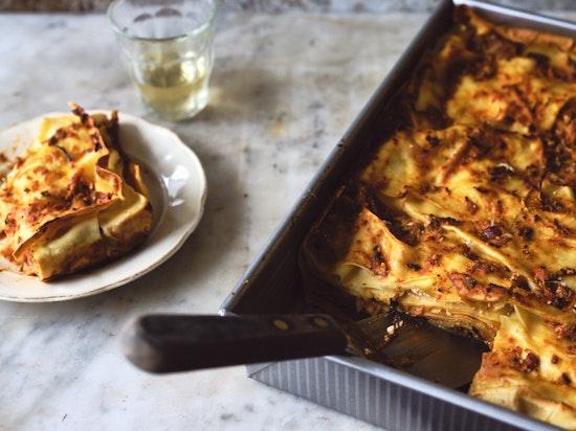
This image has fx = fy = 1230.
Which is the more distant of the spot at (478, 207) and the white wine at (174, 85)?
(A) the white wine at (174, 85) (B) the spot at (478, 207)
(A) the white wine at (174, 85)

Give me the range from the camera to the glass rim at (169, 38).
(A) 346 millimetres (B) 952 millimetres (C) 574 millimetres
(B) 952 millimetres

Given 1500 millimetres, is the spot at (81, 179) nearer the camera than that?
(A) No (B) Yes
(B) Yes

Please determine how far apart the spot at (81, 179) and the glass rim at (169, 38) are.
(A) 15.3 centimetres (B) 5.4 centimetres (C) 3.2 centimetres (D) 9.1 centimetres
(A) 15.3 centimetres

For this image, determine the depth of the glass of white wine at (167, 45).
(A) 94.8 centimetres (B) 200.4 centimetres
(A) 94.8 centimetres

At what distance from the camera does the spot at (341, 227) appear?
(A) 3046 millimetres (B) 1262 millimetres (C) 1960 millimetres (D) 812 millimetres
(D) 812 millimetres

